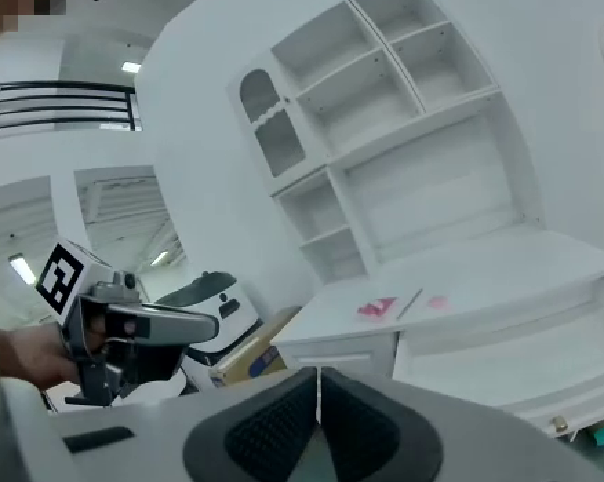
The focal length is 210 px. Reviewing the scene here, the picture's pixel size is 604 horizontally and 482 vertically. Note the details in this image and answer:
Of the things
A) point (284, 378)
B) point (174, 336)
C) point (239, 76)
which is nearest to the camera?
point (284, 378)

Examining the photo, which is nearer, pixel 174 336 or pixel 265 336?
pixel 174 336

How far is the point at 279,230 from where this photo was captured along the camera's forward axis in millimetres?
1287

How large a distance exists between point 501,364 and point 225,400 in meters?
0.553

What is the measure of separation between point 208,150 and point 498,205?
1.788 metres

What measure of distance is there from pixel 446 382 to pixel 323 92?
1106mm

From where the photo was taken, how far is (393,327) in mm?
441

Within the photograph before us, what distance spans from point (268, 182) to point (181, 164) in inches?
47.51

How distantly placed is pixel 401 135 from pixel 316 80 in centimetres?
57.0

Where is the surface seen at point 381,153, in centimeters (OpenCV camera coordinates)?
(36.4, -41.7, 90.8)

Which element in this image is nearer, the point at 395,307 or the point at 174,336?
the point at 174,336

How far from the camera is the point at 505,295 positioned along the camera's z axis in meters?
0.324

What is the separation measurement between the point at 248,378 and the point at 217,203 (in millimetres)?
1209

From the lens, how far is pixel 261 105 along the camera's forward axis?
0.887 meters

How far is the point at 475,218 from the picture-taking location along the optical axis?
75.9 centimetres

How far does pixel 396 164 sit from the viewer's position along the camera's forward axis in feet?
2.934

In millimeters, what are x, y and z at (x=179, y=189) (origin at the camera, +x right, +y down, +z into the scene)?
(-1087, -476, 1730)

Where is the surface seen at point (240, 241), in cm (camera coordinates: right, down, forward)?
(-44.0, 0.1, 147.5)

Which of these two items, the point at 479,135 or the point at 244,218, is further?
the point at 244,218

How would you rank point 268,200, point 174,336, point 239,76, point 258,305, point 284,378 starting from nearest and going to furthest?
point 284,378
point 174,336
point 239,76
point 268,200
point 258,305

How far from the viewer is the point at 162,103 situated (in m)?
1.666

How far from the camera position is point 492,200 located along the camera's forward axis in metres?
0.704

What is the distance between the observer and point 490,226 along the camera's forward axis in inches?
28.63
